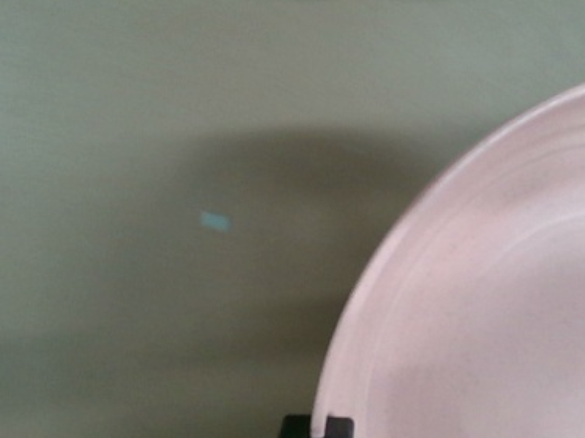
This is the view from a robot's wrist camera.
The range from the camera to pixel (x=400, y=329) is 161 millimeters.
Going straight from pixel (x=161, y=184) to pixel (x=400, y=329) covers 155 millimeters.
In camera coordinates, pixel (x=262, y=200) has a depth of 288 millimeters.
